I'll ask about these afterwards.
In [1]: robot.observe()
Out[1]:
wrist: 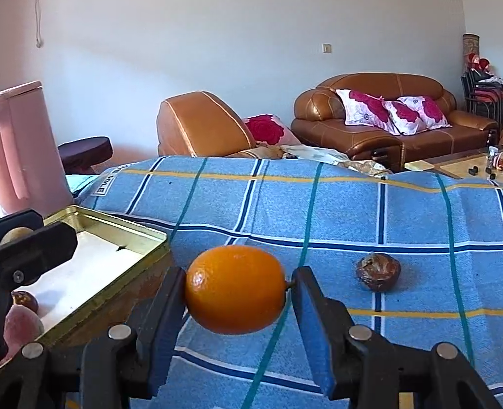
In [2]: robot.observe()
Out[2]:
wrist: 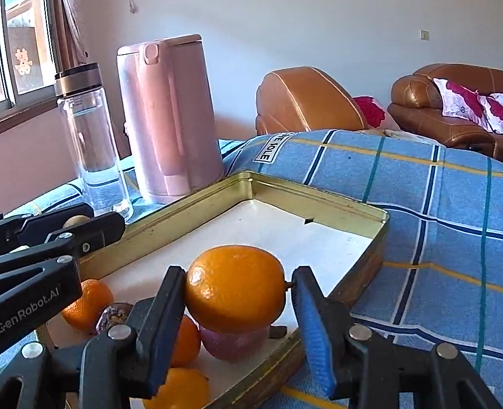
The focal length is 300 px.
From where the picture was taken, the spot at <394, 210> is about 326 mm away.
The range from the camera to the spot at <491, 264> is 235 mm.
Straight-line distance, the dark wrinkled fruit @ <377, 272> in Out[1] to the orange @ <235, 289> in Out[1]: 188 mm.
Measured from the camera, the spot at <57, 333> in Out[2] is 209 mm away.
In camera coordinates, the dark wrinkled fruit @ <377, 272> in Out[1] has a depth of 245 mm.
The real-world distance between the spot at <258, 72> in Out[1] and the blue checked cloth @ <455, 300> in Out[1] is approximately 2546 mm.
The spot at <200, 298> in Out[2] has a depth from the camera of 103 mm.
